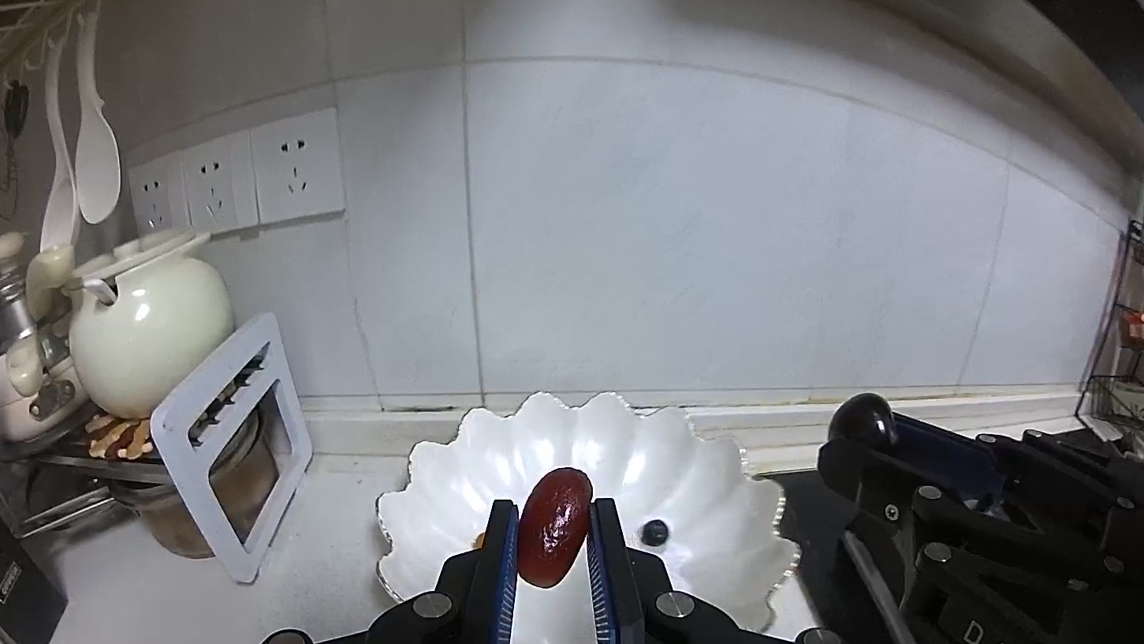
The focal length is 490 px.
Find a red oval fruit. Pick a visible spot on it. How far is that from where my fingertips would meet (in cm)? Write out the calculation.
Where the fingertips would meet: at (550, 514), depth ≈ 13.1 cm
Red oval fruit: at (555, 514), depth ≈ 11.6 cm
Ahead = object depth − fingertip depth = 11.6 − 13.1 = -1.5 cm
Right of the fingertips ≈ 0.1 cm
Down from the fingertips ≈ -0.4 cm
Straight-line distance = √(ahead² + right² + down²) = √((-1.5)² + 0.1² + (-0.4)²) = 1.6 cm
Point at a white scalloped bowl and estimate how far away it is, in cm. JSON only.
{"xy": [725, 552], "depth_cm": 33.2}
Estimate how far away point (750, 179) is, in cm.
35.6
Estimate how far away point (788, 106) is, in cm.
32.0
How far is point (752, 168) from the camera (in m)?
0.351
